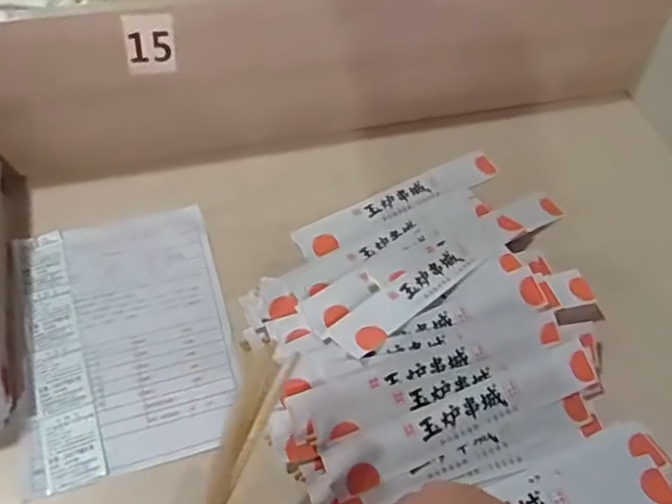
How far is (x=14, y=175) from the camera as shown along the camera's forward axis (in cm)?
71.9

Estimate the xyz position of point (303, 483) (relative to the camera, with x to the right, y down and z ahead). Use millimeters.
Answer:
(-28, 203, 545)

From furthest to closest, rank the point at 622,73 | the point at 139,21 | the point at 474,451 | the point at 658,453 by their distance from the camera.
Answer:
1. the point at 622,73
2. the point at 139,21
3. the point at 474,451
4. the point at 658,453

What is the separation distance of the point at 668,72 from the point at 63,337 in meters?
0.820

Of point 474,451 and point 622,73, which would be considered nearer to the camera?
point 474,451

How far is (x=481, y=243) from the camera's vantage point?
27.25 inches

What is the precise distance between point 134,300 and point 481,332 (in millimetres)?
353

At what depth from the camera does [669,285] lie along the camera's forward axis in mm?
774

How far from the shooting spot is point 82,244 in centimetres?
67.8

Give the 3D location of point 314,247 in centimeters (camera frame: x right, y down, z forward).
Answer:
(-2.4, -0.5, 69.6)

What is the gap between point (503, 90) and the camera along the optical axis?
34.88 inches

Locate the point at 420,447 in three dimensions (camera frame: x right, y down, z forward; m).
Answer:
(0.075, 0.175, 0.559)

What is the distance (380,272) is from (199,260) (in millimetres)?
197

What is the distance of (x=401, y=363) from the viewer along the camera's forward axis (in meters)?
0.579

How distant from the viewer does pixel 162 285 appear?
65.4 cm

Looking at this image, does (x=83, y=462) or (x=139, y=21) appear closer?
(x=83, y=462)

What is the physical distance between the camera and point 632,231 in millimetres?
791

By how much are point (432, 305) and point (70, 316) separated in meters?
0.366

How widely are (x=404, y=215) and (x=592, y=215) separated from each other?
10.55 inches

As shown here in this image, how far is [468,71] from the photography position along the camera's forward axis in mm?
873

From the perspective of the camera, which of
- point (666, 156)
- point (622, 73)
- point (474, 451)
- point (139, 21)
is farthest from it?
point (622, 73)

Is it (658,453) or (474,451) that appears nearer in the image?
(658,453)

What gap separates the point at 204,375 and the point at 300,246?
18.1 cm
